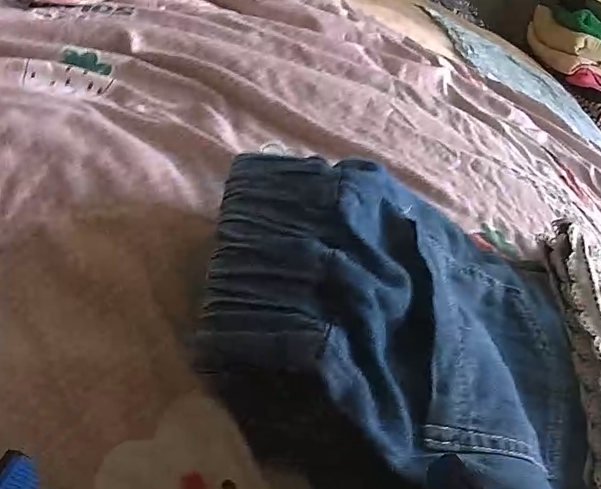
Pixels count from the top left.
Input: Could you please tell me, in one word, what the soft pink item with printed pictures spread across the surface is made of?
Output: Fabric
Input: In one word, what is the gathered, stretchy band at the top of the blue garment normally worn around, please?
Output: Waist
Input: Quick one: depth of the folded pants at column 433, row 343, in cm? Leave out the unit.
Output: 15.2
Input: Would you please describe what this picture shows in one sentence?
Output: A blue denim garment with an elasticated waistband lies on a pink printed cloth, with a lacy-edged white fabric at the right and a stack of colourful folded fabrics in the top right corner.
